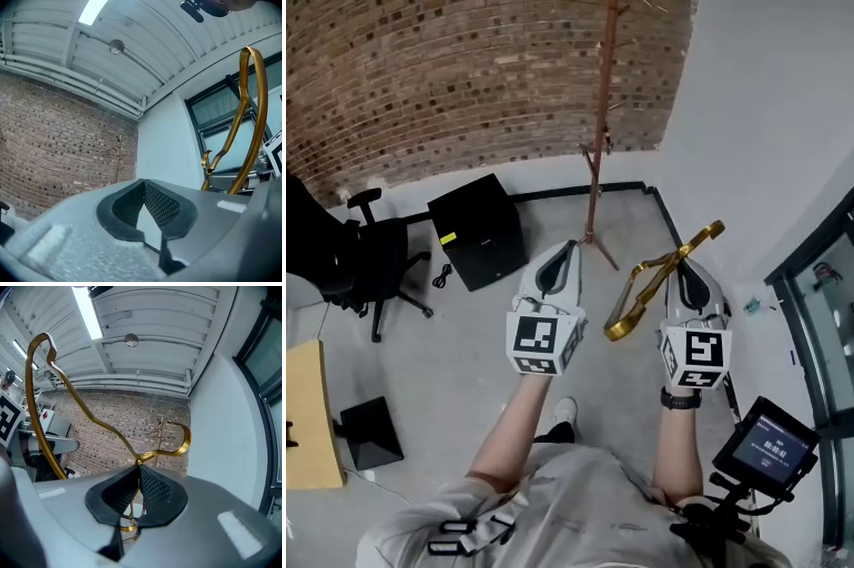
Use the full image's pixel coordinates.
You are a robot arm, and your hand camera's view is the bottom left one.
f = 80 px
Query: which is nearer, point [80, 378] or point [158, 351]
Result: Point [158, 351]
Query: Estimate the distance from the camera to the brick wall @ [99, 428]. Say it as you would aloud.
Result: Five feet
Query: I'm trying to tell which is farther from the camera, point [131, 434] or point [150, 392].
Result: Point [150, 392]
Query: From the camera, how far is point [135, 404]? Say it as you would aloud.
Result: Six feet
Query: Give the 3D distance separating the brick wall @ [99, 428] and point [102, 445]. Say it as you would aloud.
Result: One foot
